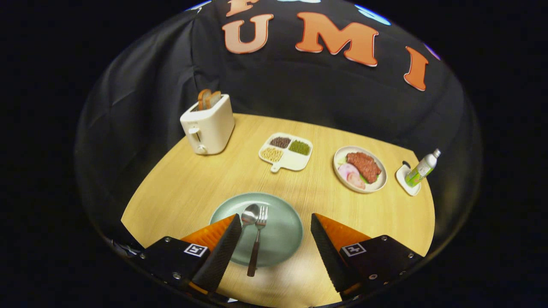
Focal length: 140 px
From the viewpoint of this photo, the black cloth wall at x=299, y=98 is 23.4 inches away.
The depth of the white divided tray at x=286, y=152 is 18.2 inches.
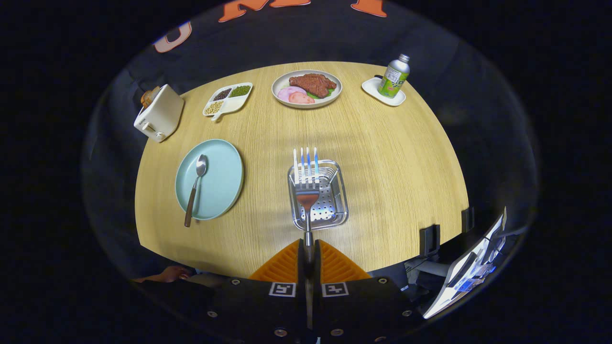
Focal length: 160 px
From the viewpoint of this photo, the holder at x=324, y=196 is 11.7 inches away.
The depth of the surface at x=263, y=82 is 17.2 inches.
